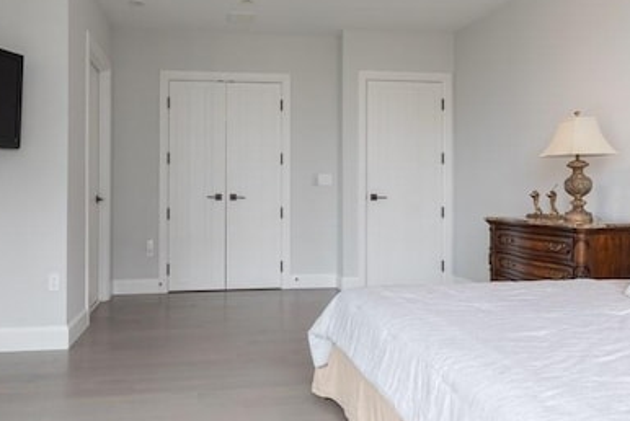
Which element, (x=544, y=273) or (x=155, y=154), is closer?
(x=544, y=273)

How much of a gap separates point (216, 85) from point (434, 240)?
2.60m

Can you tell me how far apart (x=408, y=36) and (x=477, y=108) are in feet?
3.50

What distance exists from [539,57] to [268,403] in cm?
314

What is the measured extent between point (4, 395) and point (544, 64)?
3.86 metres

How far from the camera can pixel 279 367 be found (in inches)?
132

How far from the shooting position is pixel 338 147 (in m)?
6.13

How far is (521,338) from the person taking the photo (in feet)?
5.21

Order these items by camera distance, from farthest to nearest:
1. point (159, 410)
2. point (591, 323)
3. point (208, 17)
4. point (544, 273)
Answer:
point (208, 17) → point (544, 273) → point (159, 410) → point (591, 323)

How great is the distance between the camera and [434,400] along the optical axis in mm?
1440

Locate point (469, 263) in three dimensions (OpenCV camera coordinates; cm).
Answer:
(143, 49, 561)

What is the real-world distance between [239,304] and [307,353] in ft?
5.77

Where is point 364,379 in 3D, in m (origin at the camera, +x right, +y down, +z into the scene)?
(0.18, 0.60, 2.18)

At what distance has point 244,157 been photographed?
6087 millimetres

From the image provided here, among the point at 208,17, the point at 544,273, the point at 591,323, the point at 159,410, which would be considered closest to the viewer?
the point at 591,323

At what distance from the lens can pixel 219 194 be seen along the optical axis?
6045 millimetres

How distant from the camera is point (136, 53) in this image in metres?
5.93

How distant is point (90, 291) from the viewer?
4.97 m

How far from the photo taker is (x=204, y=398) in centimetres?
288

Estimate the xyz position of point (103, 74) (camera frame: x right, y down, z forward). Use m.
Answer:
(-1.84, -1.19, 5.62)

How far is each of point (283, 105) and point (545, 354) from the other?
4965mm

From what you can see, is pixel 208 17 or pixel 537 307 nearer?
pixel 537 307

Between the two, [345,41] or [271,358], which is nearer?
[271,358]
